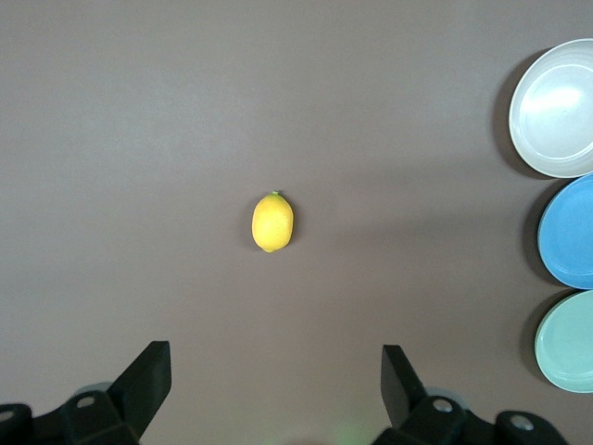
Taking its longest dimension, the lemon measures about 9.0 cm.
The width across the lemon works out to 5.9 cm.
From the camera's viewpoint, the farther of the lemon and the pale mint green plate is the pale mint green plate.
